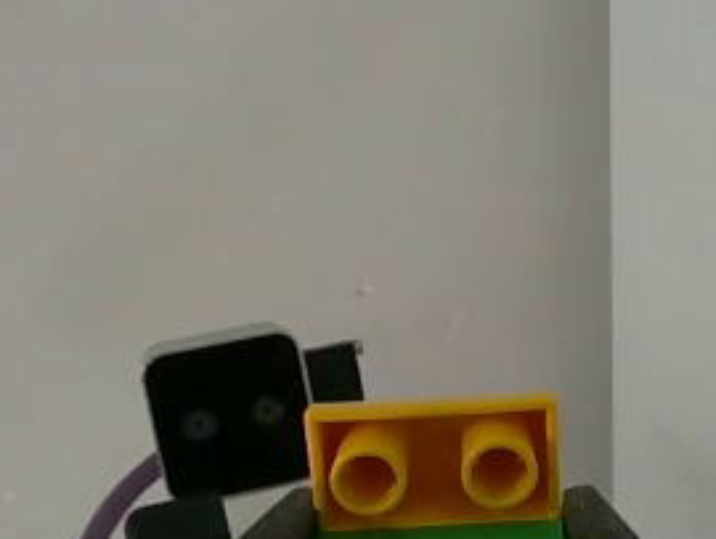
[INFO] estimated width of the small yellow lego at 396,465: 1.5 centimetres
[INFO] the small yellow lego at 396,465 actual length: 3.0 centimetres
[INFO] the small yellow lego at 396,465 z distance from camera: 12.5 centimetres
